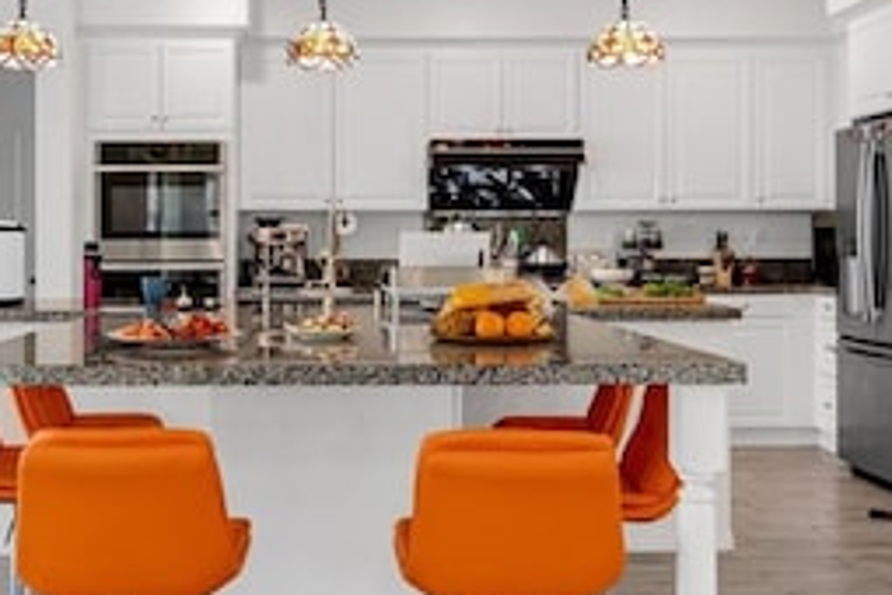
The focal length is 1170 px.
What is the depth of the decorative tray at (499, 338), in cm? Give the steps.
Opposite edges: (433, 338), (550, 338)
Actual span ≈ 30.5 cm
Apparent span = 550 - 433 = 117 px
Depth = focal length * actual span / apparent span = 1170 * 30.5 / 117 = 305.0 cm
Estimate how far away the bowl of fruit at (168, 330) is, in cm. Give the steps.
Opposite edges: (106, 330), (230, 330)
Actual span ≈ 33.5 cm
Apparent span = 230 - 106 = 124 px
Depth = focal length * actual span / apparent span = 1170 * 33.5 / 124 = 316.1 cm
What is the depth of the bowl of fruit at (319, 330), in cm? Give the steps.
Opposite edges: (283, 336), (355, 325)
Actual span ≈ 19.5 cm
Apparent span = sqrt((355 - 283)^2 + (336 - 325)^2) = 73 px
Depth = focal length * actual span / apparent span = 1170 * 19.5 / 73 = 312.5 cm
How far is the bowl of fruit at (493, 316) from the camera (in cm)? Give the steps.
Opposite edges: (436, 313), (552, 313)
Actual span ≈ 31.0 cm
Apparent span = 552 - 436 = 116 px
Depth = focal length * actual span / apparent span = 1170 * 31.0 / 116 = 312.7 cm
